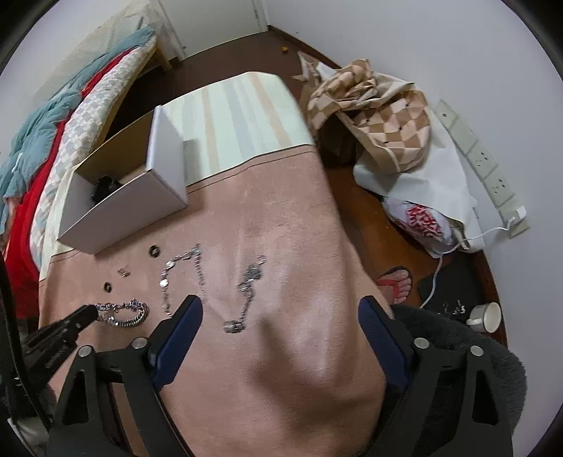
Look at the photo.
Question: Along the viewing direction, how far away is the pale striped cloth at x=242, y=116?
Answer: Roughly 25.5 cm

Question: Along the viewing direction, how far away is point x=408, y=203?
Answer: Roughly 49.9 cm

Question: Along the viewing direction, how far away is point x=320, y=383?
Answer: Roughly 14.4 cm

Question: Along the viewing direction, how far away is point x=258, y=200?
Answer: Roughly 20.8 cm

Question: Along the viewing direction, how far away is point x=177, y=361?
Answer: Roughly 7.1 cm

Question: Along the viewing direction, how far away is point x=146, y=319?
Answer: Roughly 18.3 cm

Question: Of point x=379, y=149 and point x=198, y=315, which sits deeper in the scene?
Answer: Point x=379, y=149

